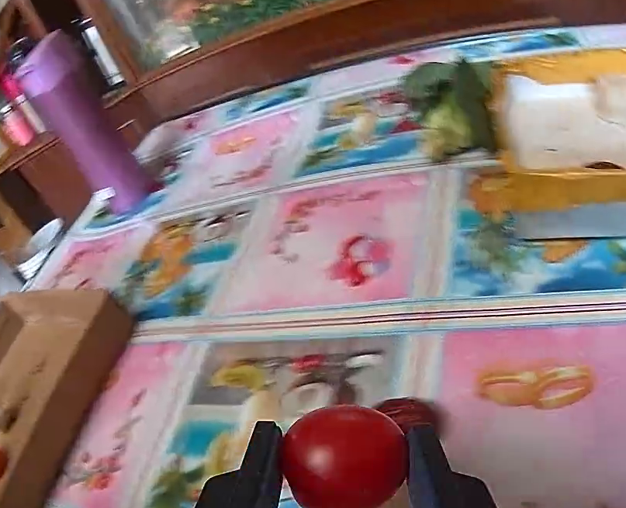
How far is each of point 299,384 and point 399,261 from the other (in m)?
0.09

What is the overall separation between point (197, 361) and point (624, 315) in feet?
0.80

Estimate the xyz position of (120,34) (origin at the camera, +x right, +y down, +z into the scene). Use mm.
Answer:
(-618, -719, 1333)

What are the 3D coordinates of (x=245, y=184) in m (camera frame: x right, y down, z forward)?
(-0.063, -0.066, 0.440)

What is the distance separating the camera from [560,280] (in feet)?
0.73

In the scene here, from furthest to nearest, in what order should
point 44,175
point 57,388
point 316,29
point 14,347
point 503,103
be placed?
point 44,175 > point 316,29 > point 14,347 > point 503,103 > point 57,388

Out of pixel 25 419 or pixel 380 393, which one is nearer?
pixel 380 393

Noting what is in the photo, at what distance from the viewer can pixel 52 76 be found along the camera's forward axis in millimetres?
418

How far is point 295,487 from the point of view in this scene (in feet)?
0.36

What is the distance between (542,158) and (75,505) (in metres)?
0.38

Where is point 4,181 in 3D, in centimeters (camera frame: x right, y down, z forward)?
(-141.7, -37.2, 184.9)

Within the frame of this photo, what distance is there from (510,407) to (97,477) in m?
0.24

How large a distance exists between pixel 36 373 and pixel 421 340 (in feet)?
1.05

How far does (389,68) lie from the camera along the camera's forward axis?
48.0 cm

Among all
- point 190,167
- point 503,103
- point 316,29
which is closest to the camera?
point 503,103

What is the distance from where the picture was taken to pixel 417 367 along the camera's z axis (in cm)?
22.0

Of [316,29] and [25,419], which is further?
[316,29]

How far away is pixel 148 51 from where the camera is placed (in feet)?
4.56

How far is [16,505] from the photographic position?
22.4 cm

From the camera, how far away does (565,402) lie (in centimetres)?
17.5

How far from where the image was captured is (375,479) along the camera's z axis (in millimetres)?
105

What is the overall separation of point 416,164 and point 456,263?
0.12 m
